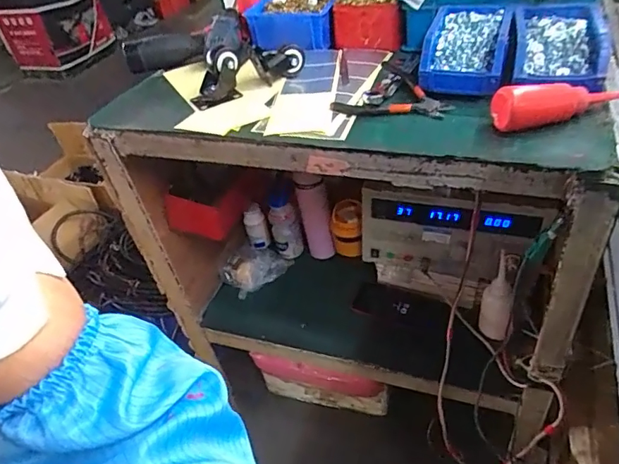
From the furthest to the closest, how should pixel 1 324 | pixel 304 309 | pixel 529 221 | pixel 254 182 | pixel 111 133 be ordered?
pixel 254 182 → pixel 304 309 → pixel 529 221 → pixel 111 133 → pixel 1 324

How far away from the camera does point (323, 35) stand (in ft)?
2.684

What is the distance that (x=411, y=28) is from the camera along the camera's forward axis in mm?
758

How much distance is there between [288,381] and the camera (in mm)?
1110

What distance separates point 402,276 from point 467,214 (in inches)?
7.85

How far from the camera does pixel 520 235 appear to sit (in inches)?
32.15

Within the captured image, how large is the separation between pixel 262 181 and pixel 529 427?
2.283ft

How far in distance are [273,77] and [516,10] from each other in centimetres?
35.9

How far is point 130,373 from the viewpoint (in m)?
0.248

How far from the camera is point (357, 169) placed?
58.3 centimetres

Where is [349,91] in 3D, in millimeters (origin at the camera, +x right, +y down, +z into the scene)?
(58, -204, 695)

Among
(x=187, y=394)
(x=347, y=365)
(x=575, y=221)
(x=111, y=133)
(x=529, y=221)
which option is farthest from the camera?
(x=347, y=365)

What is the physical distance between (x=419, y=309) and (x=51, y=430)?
773 mm

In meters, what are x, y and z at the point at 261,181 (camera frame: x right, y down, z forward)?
(-0.106, -0.113, 1.074)

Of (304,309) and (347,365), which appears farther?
(304,309)

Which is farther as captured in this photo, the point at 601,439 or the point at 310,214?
the point at 310,214

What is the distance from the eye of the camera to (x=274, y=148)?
0.605m

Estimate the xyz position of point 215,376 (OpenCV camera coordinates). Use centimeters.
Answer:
(-5.3, 8.1, 26.8)

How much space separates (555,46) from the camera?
61.0cm

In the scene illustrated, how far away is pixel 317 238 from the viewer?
1.069 m

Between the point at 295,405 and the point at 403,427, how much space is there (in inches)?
10.60

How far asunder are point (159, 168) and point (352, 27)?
1.450ft

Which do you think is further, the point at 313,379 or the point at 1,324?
the point at 313,379
